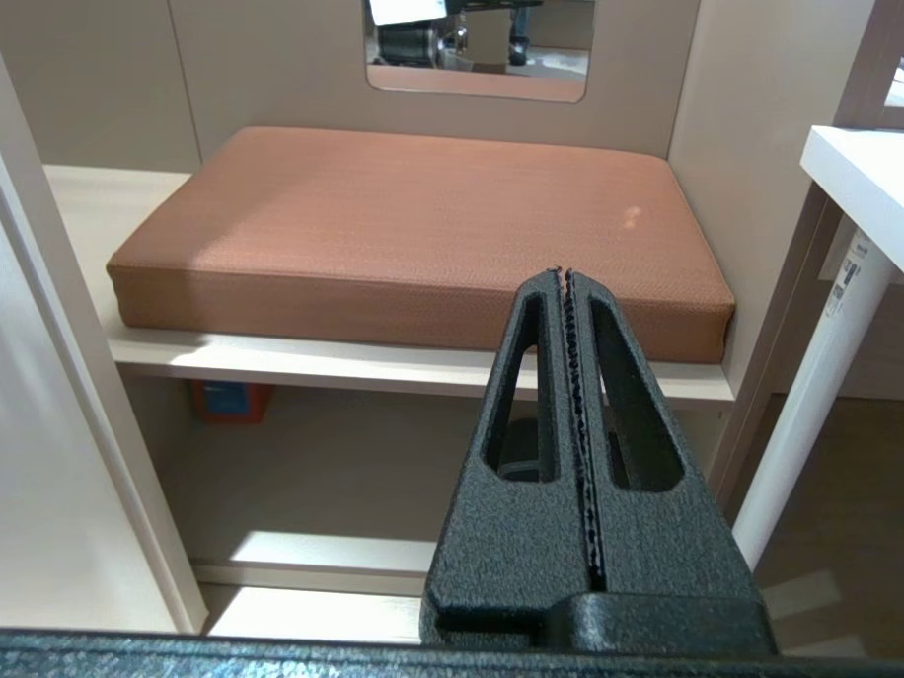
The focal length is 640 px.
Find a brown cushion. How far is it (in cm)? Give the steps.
Position in the image: (363, 237)
Edge pixels: (144, 222), (714, 260)
Size in pixels = sqrt((714 - 144)^2 + (260 - 222)^2) = 571 px
Real size: about 66.4 cm
Distance = focal length * real size / size in pixels = 640 * 66.4 / 571 = 74.4 cm
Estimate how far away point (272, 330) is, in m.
0.706
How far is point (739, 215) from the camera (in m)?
0.698
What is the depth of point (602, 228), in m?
0.788
